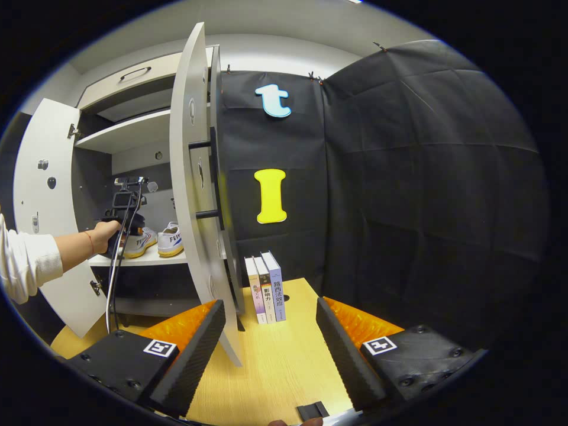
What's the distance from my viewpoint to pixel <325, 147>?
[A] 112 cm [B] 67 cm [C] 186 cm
[A] 112 cm
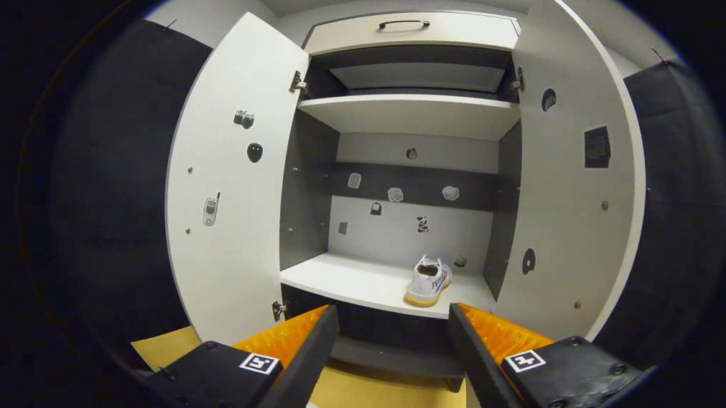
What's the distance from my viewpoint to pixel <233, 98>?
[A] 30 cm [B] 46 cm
[A] 30 cm
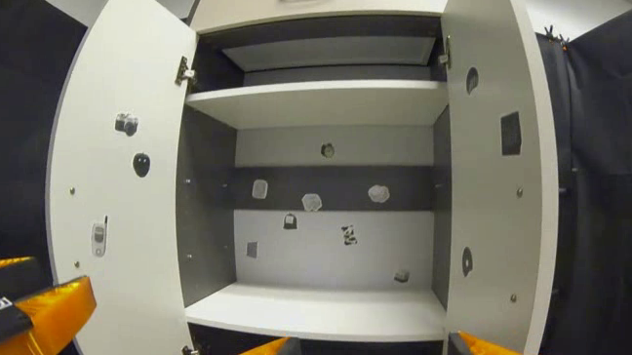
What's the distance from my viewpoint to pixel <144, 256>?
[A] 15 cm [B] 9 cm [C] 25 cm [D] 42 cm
[D] 42 cm
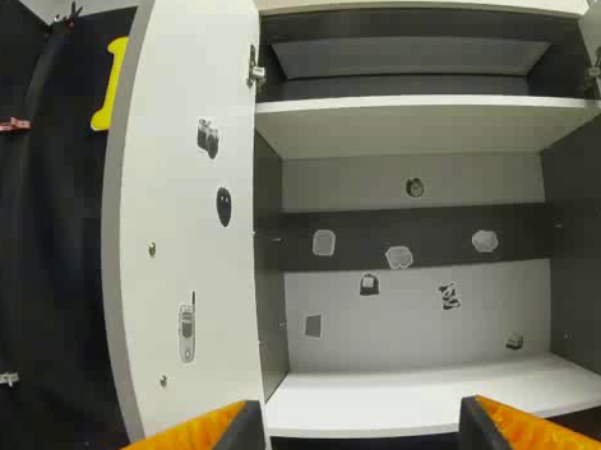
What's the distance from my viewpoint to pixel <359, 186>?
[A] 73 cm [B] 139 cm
[A] 73 cm
